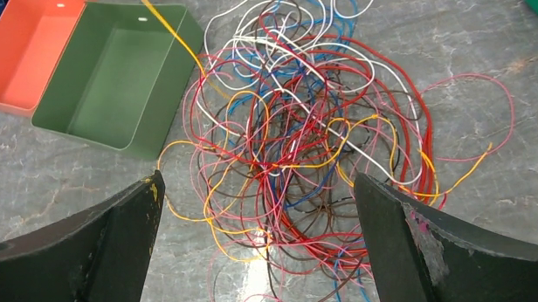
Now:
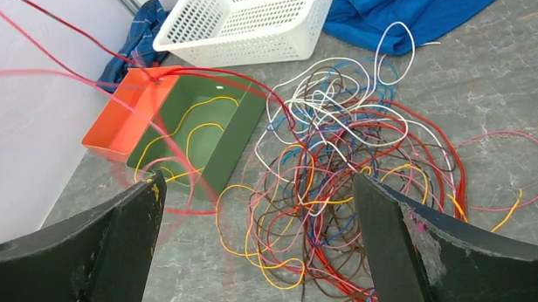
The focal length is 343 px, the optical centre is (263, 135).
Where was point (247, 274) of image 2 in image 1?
[202, 242]
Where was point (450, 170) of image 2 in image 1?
[415, 118]
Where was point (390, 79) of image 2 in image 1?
[349, 11]
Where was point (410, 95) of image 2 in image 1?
[370, 31]
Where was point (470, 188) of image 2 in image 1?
[435, 137]
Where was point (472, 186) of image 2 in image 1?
[438, 135]
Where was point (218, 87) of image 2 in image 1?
[141, 19]
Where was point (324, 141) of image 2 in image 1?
[280, 89]
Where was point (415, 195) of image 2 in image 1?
[380, 147]
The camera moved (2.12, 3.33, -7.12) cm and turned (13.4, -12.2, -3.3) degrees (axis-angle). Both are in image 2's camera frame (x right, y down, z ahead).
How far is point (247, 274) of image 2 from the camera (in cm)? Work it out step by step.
In image 1: (202, 242)
Lens distortion: small
Without the rotation = (202, 242) rotated by (-13.4, 12.2, 3.3) degrees = (264, 334)
Parallax in y = 334 − 274 = 60 px
Pixels from centre = 334 − 135 = 199 px
Depth = (focal length × move down − pixels from centre × move ahead) ÷ parallax = (343 × 3.33 − 199 × (-7.12)) ÷ 60 = (1142.19 − (-1416.88)) ÷ 60 = 2559.07 ÷ 60 = 42.7 cm
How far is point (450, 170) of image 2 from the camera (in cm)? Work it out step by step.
In image 1: (415, 118)
Lens distortion: small
Without the rotation = (415, 118) rotated by (-13.4, 12.2, 3.3) degrees = (516, 215)
Parallax in x = 516 − 450 = 66 px
Pixels from centre = 516 − 263 = 253 px
Depth = (focal length × move right − pixels from centre × move ahead) ÷ parallax = (343 × 2.12 − 253 × (-7.12)) ÷ 66 = (727.16 − (-1801.36)) ÷ 66 = 2528.52 ÷ 66 = 38.3 cm
